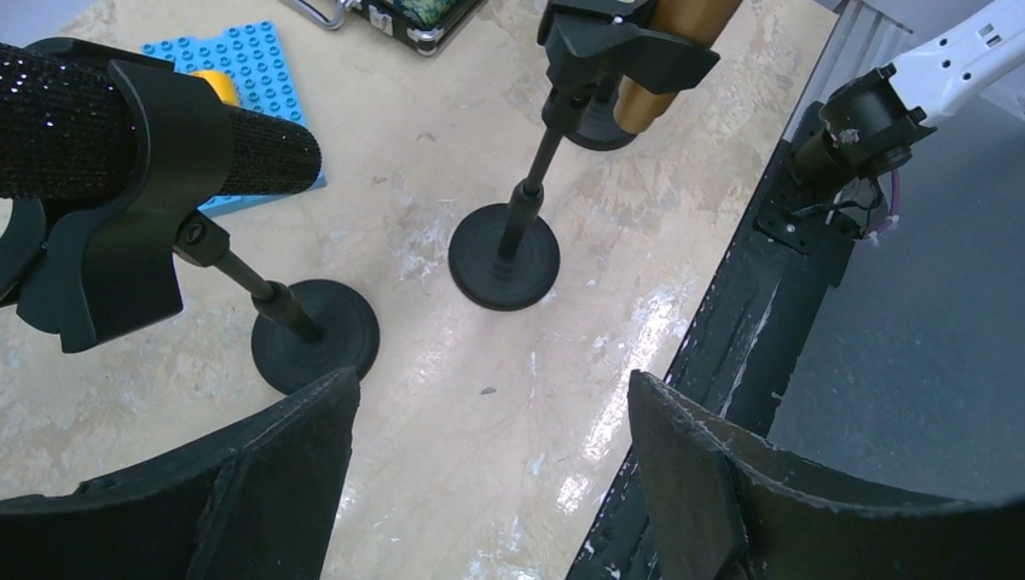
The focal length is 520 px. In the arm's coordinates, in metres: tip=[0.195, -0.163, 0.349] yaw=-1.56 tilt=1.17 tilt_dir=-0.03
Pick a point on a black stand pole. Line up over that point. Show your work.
Black stand pole: at (314, 329)
Spot straight below the gripper: (462, 440)
Error right in the image ~ -0.130 m
Error up in the image ~ 0.087 m
Image right, in the arm's axes = (cos(yaw), sin(yaw)) = (cos(-1.56), sin(-1.56)) = (0.011, -1.000)
Image up, in the arm's axes = (-sin(yaw), cos(yaw)) = (1.000, 0.011)
Move = error right * image right + error up * image up = -0.130 * (0.011, -1.000) + 0.087 * (1.000, 0.011) = (0.086, 0.131) m
Goal = tip + move = (0.195, -0.163) + (0.086, 0.131) = (0.281, -0.032) m
Length of the move = sqrt(0.086**2 + 0.131**2) = 0.157 m
Already lined up (within 0.02 m)? 0.157 >= 0.02, so no
